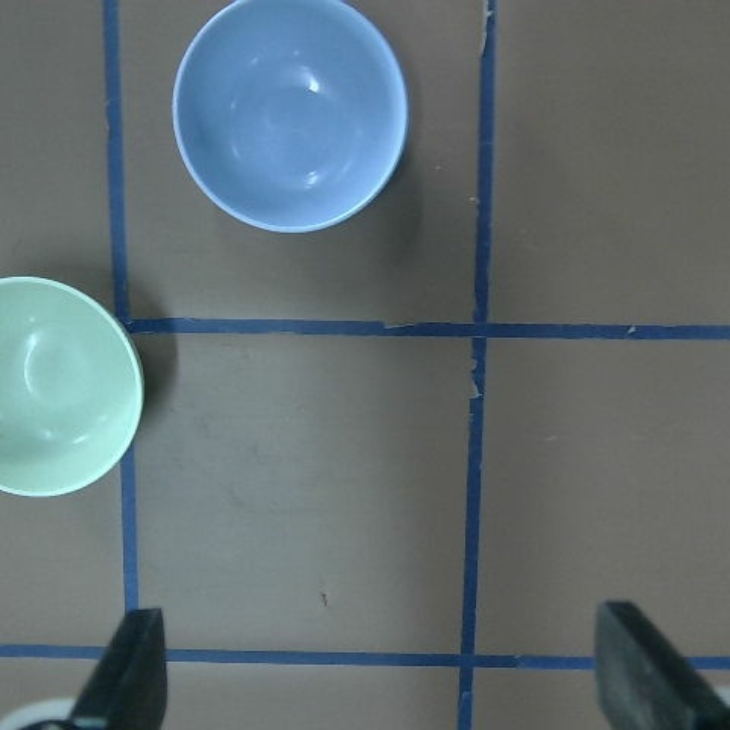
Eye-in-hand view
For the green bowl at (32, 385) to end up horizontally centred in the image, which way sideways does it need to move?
right
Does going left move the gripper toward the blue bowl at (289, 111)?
yes
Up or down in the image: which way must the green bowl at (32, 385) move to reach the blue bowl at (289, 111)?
up
